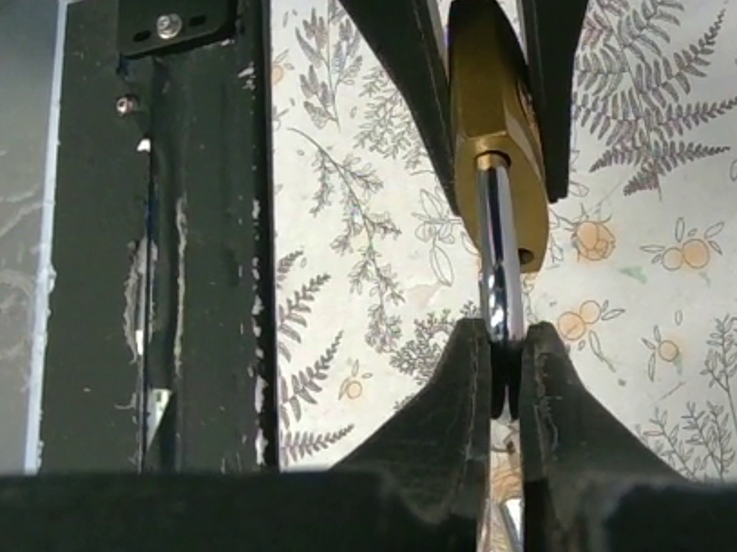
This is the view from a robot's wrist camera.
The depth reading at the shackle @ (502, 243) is 137 mm.
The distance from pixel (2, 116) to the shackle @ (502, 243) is 430 mm.
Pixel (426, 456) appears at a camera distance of 84 mm.
